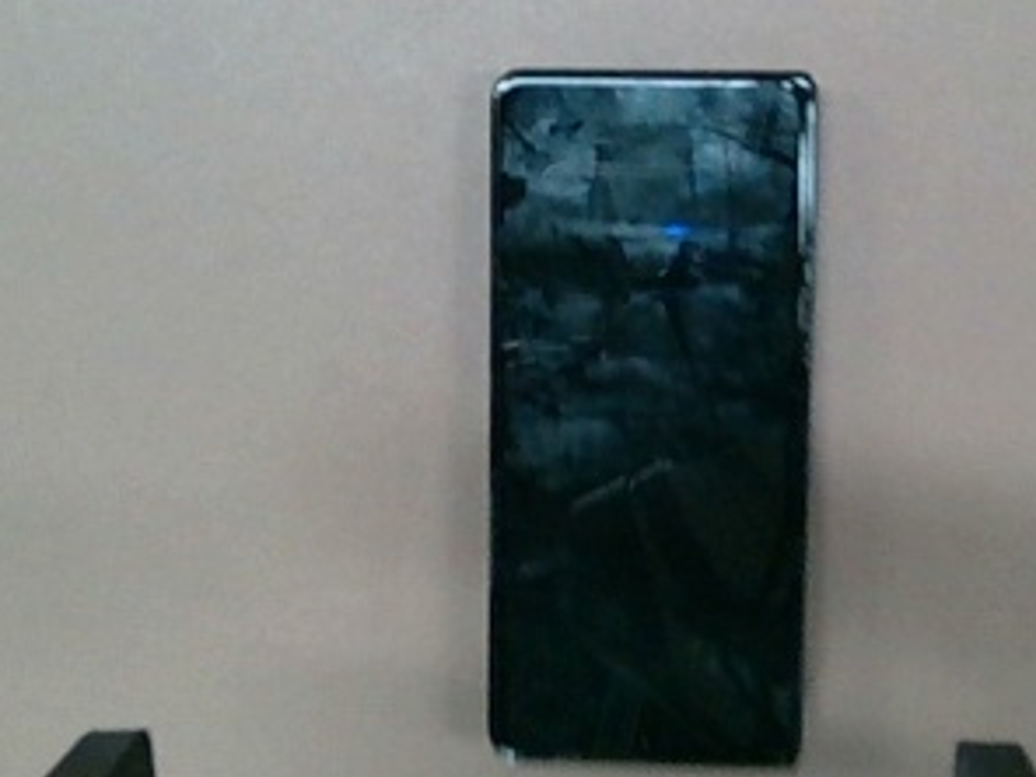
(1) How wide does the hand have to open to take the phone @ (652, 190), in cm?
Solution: 6.9 centimetres.
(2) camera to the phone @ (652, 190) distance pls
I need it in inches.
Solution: 11.5 inches.
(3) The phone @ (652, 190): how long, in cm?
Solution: 15.2 centimetres.
